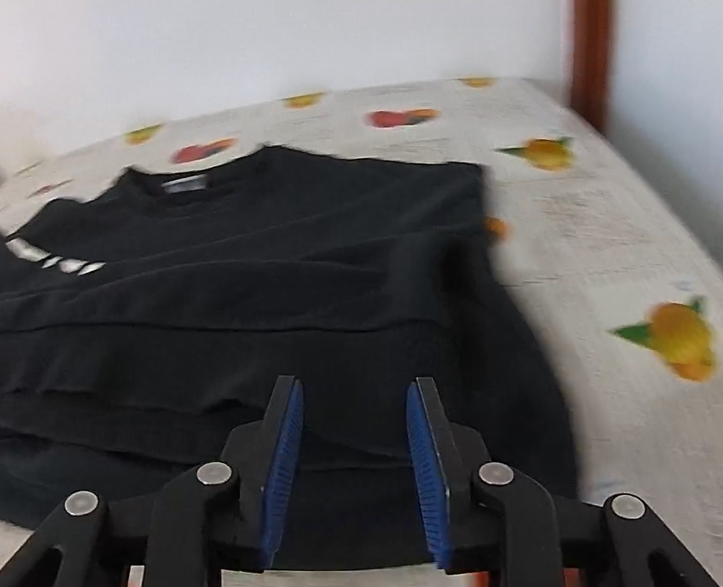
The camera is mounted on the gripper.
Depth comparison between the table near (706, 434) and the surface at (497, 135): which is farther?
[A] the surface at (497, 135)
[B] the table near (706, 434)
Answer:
A
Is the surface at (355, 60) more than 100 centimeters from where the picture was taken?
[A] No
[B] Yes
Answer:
A
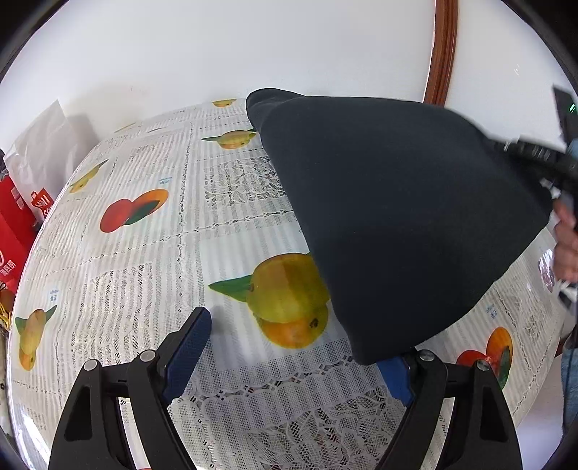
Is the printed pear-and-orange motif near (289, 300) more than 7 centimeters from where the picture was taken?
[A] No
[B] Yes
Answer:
B
